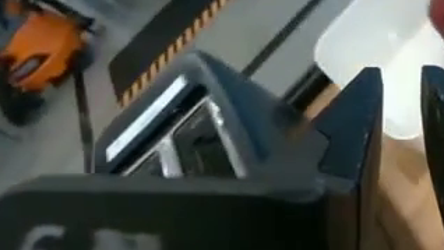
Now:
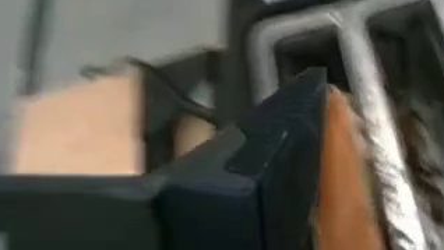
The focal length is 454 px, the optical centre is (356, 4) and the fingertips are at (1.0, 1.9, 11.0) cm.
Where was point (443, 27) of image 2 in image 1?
[213, 120]
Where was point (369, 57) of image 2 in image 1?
[170, 163]
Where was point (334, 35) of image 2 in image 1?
[152, 158]
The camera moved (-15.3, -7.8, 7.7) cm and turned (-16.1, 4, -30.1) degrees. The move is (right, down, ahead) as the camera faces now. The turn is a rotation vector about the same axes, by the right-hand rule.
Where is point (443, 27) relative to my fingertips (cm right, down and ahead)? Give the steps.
Same point in image 1: (213, 120)
Lens distortion: small
Corrected for the turn = (213, 120) rotated by (16.1, -4, 30.1) degrees = (173, -100)
Parallax in x = 173 − 443 = -270 px
Pixels from centre = 173 − 356 = -183 px
Depth = (focal length × move right − pixels from centre × move ahead) / parallax = (454 × (-15.3) − (-183) × 7.7) / (-270) = (-6946.2 − (-1409.1)) / (-270) = -5537.1 / (-270) = 20.5 cm
Right of the camera = (x − centre x) × depth / focal length = (443 − 356) × 20.5 / 454 = 3.9 cm
Down from the camera = (y − centre y) × depth / focal length = (27 − 4) × 20.5 / 454 = 1.0 cm
From the fingertips = (right, down, depth) − fingertips = (3.9, 1.0, 20.5) − (1.0, 1.9, 11.0) = (2.9, -0.9, 9.5) cm
Would the fingertips close on that exact spot? no
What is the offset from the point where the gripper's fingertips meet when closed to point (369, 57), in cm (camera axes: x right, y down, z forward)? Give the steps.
Same point in image 1: (170, 163)
Lens distortion: small
Corrected for the turn = (170, 163) rotated by (16.1, -4, 30.1) degrees = (115, -84)
Parallax in x = 115 − 369 = -254 px
Pixels from centre = 115 − 356 = -241 px
Depth = (focal length × move right − pixels from centre × move ahead) / parallax = (454 × (-15.3) − (-241) × 7.7) / (-254) = (-6946.2 − (-1855.7)) / (-254) = -5090.5 / (-254) = 20.0 cm
Right of the camera = (x − centre x) × depth / focal length = (369 − 356) × 20.0 / 454 = 0.6 cm
Down from the camera = (y − centre y) × depth / focal length = (57 − 4) × 20.0 / 454 = 2.3 cm
From the fingertips = (right, down, depth) − fingertips = (0.6, 2.3, 20.0) − (1.0, 1.9, 11.0) = (-0.4, 0.4, 9.0) cm
Would the fingertips close on that exact spot? no
